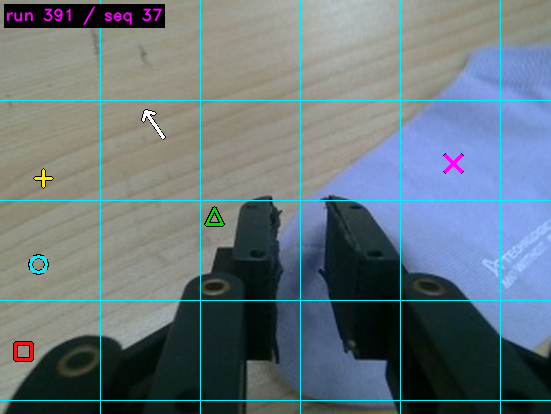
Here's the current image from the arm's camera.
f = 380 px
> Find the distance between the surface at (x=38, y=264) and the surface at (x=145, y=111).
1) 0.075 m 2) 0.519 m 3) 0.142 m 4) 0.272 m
1
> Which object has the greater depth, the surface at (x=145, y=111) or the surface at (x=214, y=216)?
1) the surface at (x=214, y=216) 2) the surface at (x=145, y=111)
2
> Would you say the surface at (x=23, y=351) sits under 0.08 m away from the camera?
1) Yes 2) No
2
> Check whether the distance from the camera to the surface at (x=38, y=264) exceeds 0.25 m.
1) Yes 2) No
2
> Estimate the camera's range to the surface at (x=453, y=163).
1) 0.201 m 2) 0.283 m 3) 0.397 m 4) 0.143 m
4
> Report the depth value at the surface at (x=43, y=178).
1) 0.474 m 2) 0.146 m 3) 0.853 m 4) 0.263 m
2
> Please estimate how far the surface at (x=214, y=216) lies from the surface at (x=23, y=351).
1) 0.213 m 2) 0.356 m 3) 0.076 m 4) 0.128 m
3
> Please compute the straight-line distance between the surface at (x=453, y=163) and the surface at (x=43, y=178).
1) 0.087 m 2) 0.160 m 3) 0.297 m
2
